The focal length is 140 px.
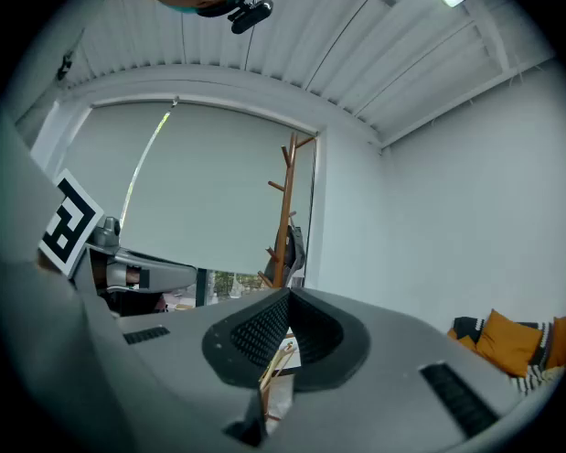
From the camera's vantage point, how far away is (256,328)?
6.7 cm

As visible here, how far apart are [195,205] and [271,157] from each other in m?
0.84

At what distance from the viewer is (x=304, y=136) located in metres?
1.46

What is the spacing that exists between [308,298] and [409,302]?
6.000 feet

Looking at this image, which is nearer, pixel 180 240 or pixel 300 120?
pixel 180 240

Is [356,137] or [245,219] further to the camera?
[356,137]

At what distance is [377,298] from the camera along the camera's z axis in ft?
4.20

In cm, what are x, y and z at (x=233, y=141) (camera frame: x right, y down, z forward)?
(-49.9, -84.1, 120.2)

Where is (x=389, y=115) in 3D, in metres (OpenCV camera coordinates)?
(1.348, -1.406, 1.165)

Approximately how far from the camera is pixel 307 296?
0.292 ft

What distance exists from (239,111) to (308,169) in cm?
103.7

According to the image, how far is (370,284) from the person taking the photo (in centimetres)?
126.4

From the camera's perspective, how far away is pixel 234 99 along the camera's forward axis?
112.2 cm

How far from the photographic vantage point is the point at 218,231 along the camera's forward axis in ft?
3.60

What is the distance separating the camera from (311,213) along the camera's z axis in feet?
4.50

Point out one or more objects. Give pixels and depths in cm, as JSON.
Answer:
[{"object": "stand", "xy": [286, 211], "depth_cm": 53.9}]

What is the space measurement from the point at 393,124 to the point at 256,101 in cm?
178.6
